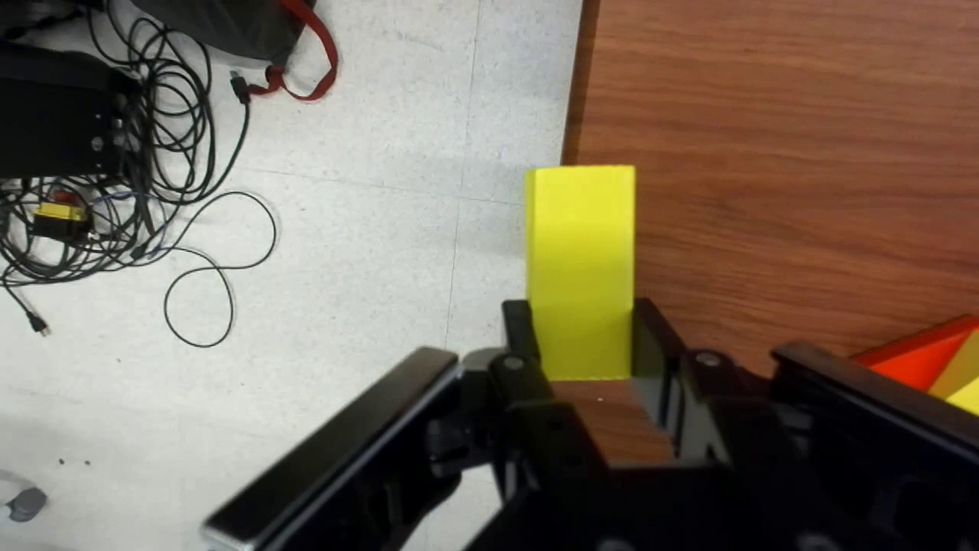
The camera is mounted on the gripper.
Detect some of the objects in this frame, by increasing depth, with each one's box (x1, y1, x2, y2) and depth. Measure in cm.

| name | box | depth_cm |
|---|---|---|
| red and yellow box | [854, 315, 979, 414] | 26.2 |
| yellow and black plug | [32, 191, 92, 243] | 113.8 |
| black cable | [0, 0, 278, 347] | 115.3 |
| gray plastic object | [7, 487, 47, 523] | 142.5 |

